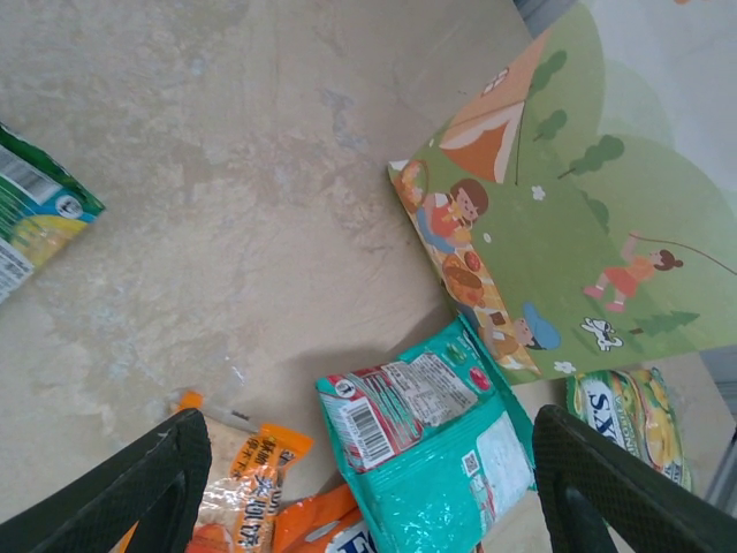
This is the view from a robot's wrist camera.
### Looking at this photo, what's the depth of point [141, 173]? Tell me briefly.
The depth is 0.273 m.

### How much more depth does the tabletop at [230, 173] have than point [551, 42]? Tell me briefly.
Just about 0.072 m.

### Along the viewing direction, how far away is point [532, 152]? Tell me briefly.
The depth is 0.250 m.

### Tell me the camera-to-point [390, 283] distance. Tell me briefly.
That's 0.347 m.

